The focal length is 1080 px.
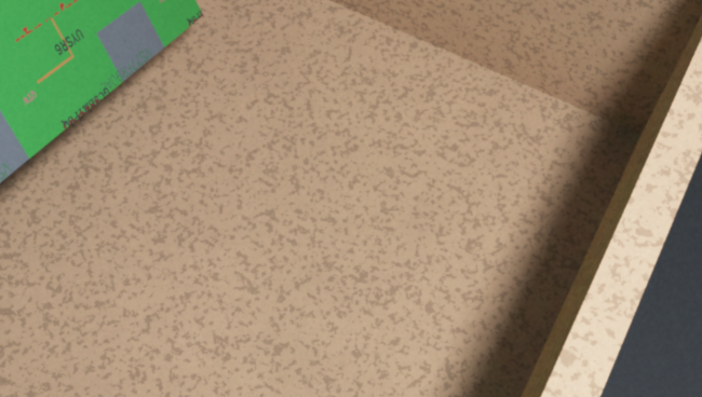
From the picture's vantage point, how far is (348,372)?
43.1 centimetres

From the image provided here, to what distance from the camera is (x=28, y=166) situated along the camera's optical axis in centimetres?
47.2

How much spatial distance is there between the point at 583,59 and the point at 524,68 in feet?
0.105

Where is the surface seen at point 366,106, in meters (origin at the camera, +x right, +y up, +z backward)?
(0.007, 0.043, -0.501)

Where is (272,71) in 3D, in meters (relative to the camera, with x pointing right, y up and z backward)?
(-0.037, 0.060, -0.508)

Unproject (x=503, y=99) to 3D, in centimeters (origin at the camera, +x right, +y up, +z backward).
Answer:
(7.1, 4.6, -50.8)

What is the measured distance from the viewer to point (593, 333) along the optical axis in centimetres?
26.2

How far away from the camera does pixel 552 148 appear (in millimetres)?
495

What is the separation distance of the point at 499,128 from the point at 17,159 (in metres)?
0.222

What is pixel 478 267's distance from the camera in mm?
460

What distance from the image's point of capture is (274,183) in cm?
47.5

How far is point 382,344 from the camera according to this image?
17.26 inches

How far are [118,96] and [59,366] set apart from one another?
13.3 cm

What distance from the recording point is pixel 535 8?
472mm

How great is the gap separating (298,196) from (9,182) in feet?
0.412

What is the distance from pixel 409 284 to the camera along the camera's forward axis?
45.4 cm

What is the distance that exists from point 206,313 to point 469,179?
13.1cm
